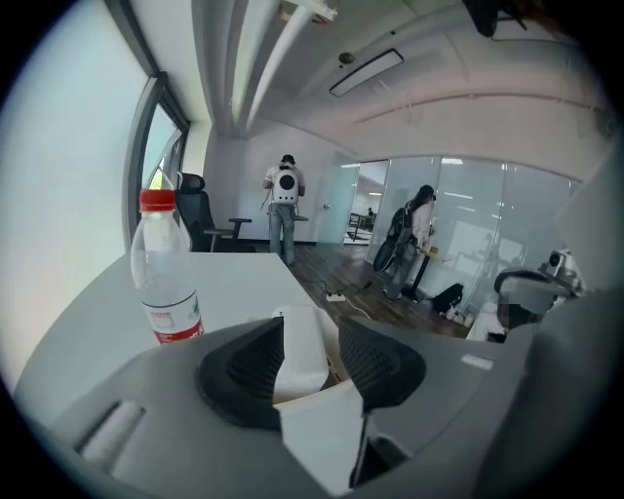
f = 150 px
Question: Depth of the point at (370, 188) minus depth of the point at (223, 319) (feet)?
Answer: 10.2

Question: Work out how far the point at (369, 230) is from the camera's viewpoint. I need it in feet.
Answer: 12.6

Question: quick check: the point at (214, 198) or the point at (342, 210) closer to cam?
Answer: point at (214, 198)

Question: Please tell me the depth of the point at (365, 244) as seen from the camera. I need it in feet.
Answer: 14.1

Question: Report the depth value at the point at (313, 223). I need it in feet.
Answer: 11.3

Question: Could you tell me how far apart the point at (370, 188) and the point at (342, 210) really are (feet)?
Answer: 2.9

Question: What is the direct line distance between the point at (313, 223) and the point at (223, 319) (feet)?
Answer: 10.8

